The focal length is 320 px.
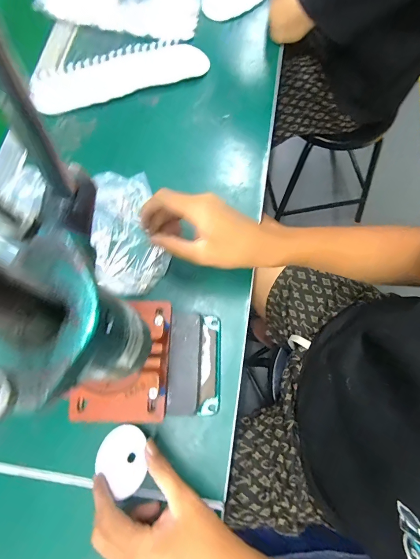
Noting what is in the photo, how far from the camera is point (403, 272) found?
1.219 ft

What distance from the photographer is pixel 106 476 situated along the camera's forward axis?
0.325 meters

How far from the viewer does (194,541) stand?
0.877 ft

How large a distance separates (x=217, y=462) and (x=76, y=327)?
0.298 m

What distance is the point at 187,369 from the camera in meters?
0.317

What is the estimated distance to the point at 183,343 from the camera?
12.57 inches

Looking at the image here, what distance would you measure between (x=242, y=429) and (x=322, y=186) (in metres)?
1.232

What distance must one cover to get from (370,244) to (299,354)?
23.4 cm

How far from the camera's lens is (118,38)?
1.731 feet

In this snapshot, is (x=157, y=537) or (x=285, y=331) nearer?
(x=157, y=537)

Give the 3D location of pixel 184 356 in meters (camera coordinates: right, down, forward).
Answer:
(-0.025, 0.077, 0.318)

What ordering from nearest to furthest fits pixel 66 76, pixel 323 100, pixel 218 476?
pixel 218 476
pixel 66 76
pixel 323 100

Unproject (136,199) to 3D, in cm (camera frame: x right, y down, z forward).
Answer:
(-9.8, -10.8, 43.2)

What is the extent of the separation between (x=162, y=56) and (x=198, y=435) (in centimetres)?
54.3

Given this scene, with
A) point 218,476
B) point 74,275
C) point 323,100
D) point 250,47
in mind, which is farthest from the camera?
point 323,100

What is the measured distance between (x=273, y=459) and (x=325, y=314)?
0.244 metres

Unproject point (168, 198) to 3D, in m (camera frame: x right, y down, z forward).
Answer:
(-0.039, -0.078, 0.308)

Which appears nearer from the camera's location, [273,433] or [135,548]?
[135,548]

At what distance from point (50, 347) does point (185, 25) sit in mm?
656

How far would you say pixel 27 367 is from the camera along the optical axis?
114 mm

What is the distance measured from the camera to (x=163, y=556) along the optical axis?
0.862 feet

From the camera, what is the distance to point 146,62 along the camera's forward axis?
19.58 inches

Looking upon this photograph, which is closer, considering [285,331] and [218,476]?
[218,476]
